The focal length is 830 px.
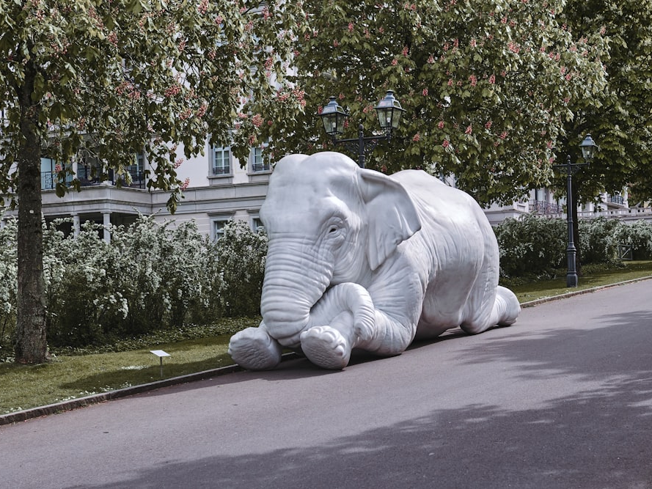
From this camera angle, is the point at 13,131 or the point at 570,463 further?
the point at 13,131

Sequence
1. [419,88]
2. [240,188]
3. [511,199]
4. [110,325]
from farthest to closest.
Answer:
[240,188] → [511,199] → [419,88] → [110,325]

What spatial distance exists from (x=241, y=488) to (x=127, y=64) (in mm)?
8945

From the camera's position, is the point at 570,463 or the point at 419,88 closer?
the point at 570,463

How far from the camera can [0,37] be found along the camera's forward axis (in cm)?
1073

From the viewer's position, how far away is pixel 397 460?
5.71m

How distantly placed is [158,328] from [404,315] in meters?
7.11

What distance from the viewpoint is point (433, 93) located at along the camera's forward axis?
67.3ft

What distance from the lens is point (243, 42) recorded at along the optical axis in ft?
42.7

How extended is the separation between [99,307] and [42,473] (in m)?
8.66

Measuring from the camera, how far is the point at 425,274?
11095 millimetres

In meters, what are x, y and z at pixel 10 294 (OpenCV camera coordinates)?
(-5.15, 0.81, 13.59)

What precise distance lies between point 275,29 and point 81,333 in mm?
6177

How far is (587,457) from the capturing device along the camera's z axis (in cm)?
561

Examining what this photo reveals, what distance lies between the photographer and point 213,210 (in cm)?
4356

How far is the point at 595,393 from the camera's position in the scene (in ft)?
25.3

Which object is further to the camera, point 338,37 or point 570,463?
point 338,37

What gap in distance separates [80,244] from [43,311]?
4.76 metres

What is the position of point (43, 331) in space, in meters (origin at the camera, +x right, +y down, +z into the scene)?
(-4.10, 1.27, 12.09)

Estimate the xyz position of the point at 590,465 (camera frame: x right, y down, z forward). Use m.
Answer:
(1.71, 1.44, 5.43)

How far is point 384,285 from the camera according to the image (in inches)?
417

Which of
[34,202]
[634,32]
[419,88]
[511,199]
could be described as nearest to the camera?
[34,202]

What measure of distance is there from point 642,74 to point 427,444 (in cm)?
2510
